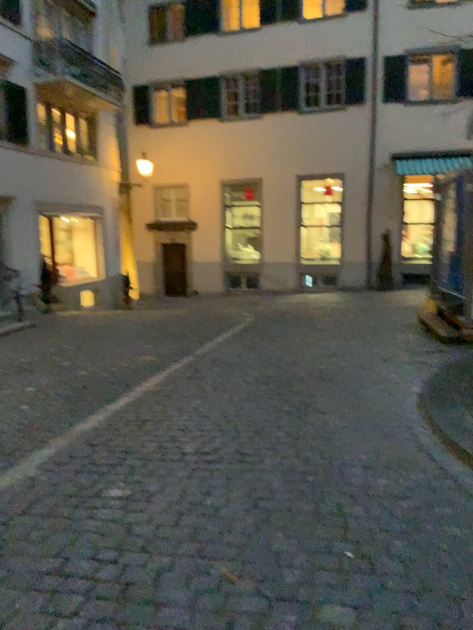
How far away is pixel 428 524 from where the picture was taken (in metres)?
2.60

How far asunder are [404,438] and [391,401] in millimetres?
830

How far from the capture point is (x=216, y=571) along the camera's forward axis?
2248 millimetres

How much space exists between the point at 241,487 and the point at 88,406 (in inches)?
88.6

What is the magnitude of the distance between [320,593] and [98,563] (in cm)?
98

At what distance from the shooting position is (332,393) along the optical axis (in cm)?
482

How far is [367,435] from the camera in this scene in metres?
3.79

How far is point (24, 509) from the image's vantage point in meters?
2.86

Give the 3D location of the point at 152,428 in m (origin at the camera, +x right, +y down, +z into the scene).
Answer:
(-0.65, 0.95, 4.13)

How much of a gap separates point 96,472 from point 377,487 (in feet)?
5.64

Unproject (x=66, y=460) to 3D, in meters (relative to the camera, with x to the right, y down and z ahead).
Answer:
(-1.14, 1.03, 3.54)

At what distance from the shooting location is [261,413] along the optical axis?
4.39 m

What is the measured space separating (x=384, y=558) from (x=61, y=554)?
146 cm

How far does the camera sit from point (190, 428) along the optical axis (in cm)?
410

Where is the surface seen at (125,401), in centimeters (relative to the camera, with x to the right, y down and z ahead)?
(-103, 87, 492)

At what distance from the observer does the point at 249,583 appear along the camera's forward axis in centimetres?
216

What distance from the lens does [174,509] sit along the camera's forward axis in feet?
9.20
